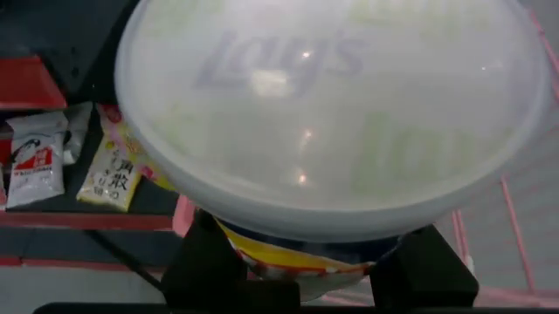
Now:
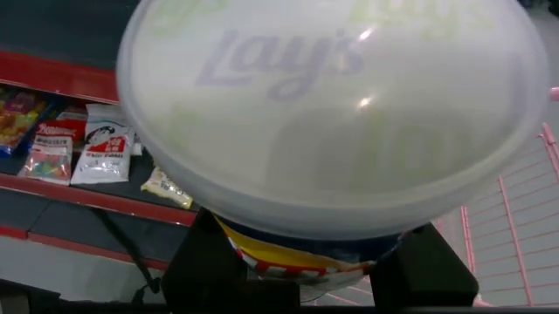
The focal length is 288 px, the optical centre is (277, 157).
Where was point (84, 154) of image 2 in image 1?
[12, 174]
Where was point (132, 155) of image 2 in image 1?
[64, 165]
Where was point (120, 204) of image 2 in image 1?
[61, 219]
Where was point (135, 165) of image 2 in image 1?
[73, 174]
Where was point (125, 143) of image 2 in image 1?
[52, 154]
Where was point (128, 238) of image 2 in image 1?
[114, 248]
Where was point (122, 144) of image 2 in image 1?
[49, 155]
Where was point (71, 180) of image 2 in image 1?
[7, 204]
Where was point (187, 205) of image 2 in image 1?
[125, 207]
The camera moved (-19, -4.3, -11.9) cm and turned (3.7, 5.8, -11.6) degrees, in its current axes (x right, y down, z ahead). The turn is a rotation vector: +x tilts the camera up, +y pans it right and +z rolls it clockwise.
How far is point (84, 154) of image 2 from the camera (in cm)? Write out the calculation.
In image 1: (12, 174)
Lens distortion: small
Corrected for the turn = (12, 174) rotated by (-3.7, -5.8, 11.6) degrees = (-47, 133)
Parallax in x = -47 - 84 = -131 px
Pixels from centre = -47 - 277 = -324 px
Depth = (focal length × move right - pixels from centre × move ahead) / parallax = (288 × (-19) - (-324) × (-11.9)) / (-131) = (-5472 - 3855.6) / (-131) = -9327.6 / (-131) = 71.2 cm
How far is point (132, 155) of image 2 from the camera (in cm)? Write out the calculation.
In image 1: (64, 165)
Lens distortion: small
Corrected for the turn = (64, 165) rotated by (-3.7, -5.8, 11.6) degrees = (17, 135)
Parallax in x = 17 - 132 = -115 px
Pixels from centre = 17 - 277 = -260 px
Depth = (focal length × move right - pixels from centre × move ahead) / parallax = (288 × (-19) - (-260) × (-11.9)) / (-115) = (-5472 - 3094) / (-115) = -8566 / (-115) = 74.5 cm
